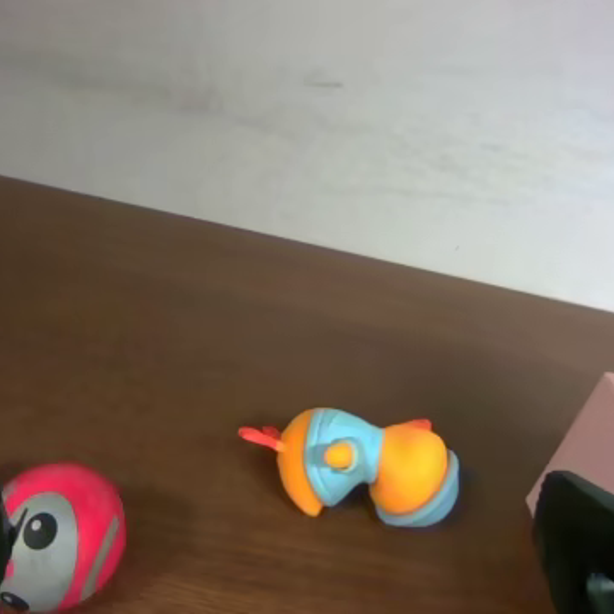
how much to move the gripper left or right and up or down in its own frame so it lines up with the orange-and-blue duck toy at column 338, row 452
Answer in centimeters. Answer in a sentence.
To center the orange-and-blue duck toy at column 338, row 452 on the tool axis, the gripper moves 3.1 cm to the right and 11.8 cm down.
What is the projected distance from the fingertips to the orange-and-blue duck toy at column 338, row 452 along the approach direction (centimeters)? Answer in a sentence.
Along the gripper's pointing direction, the orange-and-blue duck toy at column 338, row 452 lies ahead of the fingertips by 15.0 cm.
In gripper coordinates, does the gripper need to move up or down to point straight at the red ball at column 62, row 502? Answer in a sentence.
To aim directly at the red ball at column 62, row 502, the end effector must shift, in its own frame, down.
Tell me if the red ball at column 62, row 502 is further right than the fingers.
No.
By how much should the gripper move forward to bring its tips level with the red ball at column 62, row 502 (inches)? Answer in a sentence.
In the pointing direction, the distance still to close between the jaws and the red ball at column 62, row 502 is 3.6 in.
